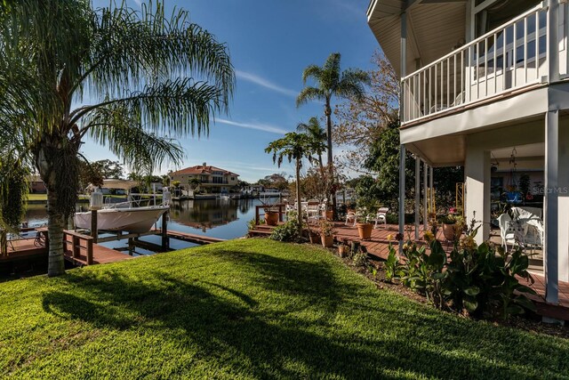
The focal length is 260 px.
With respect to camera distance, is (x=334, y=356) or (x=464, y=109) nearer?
(x=334, y=356)

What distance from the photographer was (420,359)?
2598 mm

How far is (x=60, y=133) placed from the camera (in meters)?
4.94

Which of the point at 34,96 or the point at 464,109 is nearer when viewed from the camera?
the point at 34,96

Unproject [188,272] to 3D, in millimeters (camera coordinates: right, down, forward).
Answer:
(-2010, 1722, 5340)

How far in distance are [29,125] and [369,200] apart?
13.7 meters

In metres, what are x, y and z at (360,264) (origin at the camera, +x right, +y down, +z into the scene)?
(1.68, 1.65, 5.65)

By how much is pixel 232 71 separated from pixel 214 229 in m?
15.8

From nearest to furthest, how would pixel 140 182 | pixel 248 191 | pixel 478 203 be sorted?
pixel 478 203 < pixel 140 182 < pixel 248 191

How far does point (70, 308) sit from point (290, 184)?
530 inches

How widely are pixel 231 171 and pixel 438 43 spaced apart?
7184cm

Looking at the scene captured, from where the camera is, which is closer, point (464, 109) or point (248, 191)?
point (464, 109)

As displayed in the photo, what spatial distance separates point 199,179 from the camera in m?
58.8

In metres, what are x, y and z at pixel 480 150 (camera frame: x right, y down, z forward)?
(4.15, -0.83, 5.43)

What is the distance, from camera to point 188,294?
14.0 ft

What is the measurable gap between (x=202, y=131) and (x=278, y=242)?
4461mm

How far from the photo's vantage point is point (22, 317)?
12.0ft

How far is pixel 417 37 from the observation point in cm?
721

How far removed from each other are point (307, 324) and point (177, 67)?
542cm

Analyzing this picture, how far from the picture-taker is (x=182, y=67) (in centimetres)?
541

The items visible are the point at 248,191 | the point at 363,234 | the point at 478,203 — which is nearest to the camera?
the point at 478,203

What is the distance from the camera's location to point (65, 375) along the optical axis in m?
2.46

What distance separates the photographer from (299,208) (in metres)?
8.41
